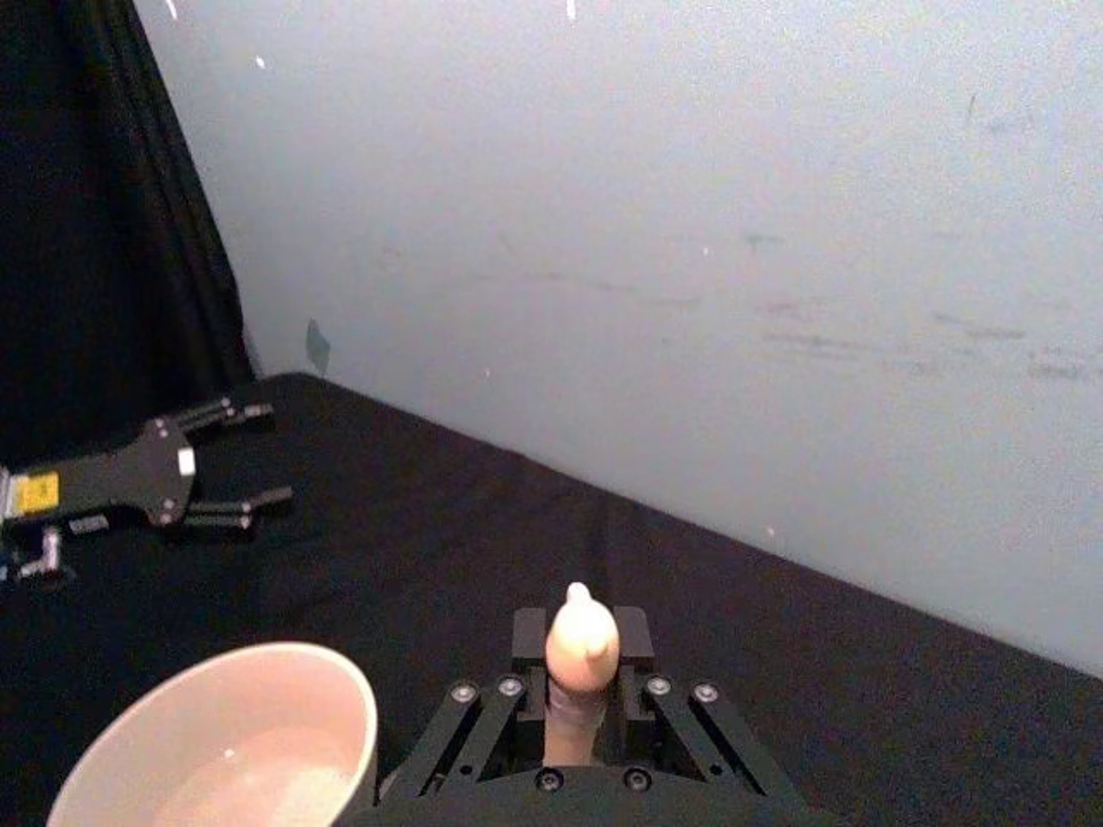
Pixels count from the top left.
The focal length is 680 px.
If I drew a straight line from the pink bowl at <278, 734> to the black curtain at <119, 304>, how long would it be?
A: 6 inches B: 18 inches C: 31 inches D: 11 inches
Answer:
C
